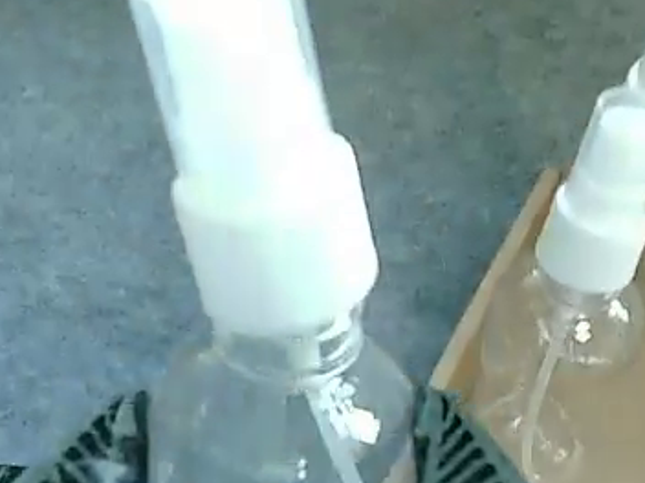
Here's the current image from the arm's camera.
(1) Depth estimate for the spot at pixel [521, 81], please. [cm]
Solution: 37.6cm
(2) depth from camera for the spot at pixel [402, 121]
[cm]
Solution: 36.9cm
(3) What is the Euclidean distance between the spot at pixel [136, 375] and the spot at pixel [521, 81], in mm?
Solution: 213mm
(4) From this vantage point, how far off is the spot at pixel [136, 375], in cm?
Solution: 30.7cm
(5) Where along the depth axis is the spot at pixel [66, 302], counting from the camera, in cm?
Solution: 33.0cm
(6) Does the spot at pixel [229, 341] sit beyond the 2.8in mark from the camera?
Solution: Yep
